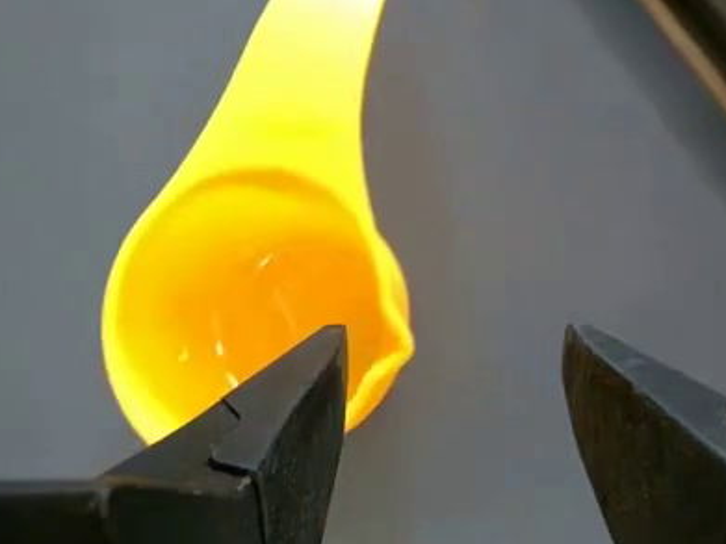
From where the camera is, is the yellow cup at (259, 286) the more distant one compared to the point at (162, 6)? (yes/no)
no

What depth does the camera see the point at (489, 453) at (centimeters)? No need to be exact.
Roughly 15 centimeters.

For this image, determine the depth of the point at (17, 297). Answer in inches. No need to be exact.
It's roughly 8 inches from the lens.

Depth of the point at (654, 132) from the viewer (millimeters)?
About 152 millimeters from the camera.

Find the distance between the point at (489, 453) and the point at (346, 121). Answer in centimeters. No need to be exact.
I get 9 centimeters.

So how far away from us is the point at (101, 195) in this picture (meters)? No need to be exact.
Looks like 0.20 meters.

